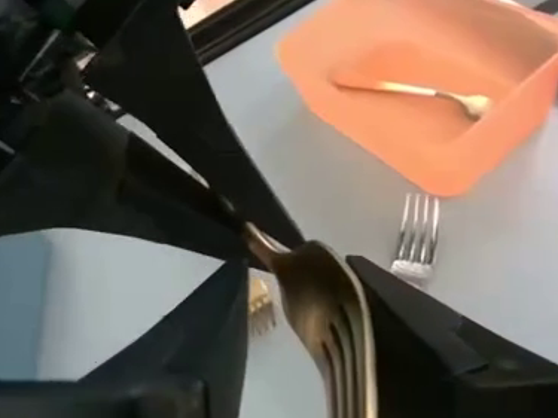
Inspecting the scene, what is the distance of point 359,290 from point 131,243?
350mm

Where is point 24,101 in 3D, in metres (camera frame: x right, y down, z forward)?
(-0.051, -0.022, 0.095)

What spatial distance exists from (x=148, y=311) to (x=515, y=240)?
0.262m

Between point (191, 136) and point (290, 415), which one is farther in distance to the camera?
point (290, 415)

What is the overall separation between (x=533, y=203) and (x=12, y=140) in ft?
1.018

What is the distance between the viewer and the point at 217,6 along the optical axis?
1.886 ft

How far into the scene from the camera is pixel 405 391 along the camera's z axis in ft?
0.253

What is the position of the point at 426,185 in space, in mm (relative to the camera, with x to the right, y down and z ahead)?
(101, -17, 338)

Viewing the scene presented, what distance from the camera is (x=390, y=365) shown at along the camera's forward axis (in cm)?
8.2

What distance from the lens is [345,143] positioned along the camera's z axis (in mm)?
395

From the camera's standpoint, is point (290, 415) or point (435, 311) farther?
point (290, 415)

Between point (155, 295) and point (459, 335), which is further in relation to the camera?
point (155, 295)

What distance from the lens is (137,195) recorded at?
0.346 feet

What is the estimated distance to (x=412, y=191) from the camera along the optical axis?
13.78 inches

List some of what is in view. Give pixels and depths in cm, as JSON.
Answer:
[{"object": "orange bin", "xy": [531, 45], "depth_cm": 33.0}]

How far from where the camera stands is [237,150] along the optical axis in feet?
0.353

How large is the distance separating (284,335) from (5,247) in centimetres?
22.9

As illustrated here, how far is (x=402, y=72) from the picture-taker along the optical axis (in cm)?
41.7
